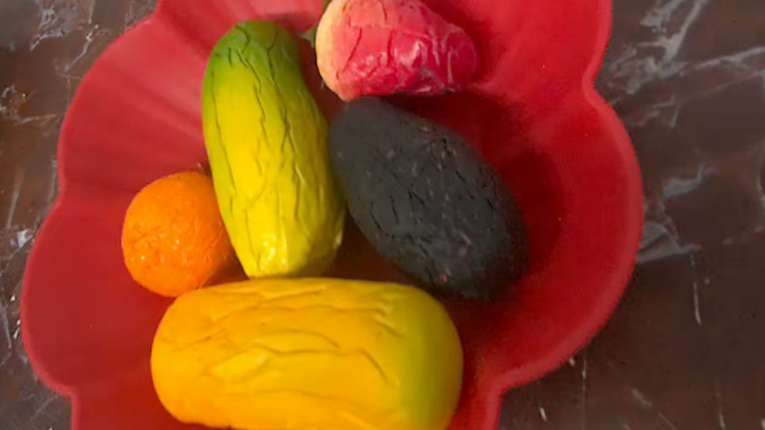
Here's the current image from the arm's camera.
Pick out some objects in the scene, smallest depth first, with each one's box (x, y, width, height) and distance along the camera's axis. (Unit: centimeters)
black toy avocado: [330, 98, 197, 201], 20.2 cm
yellow-green toy fruit: [202, 21, 142, 258], 23.1 cm
orange toy fruit: [122, 171, 113, 126], 25.3 cm

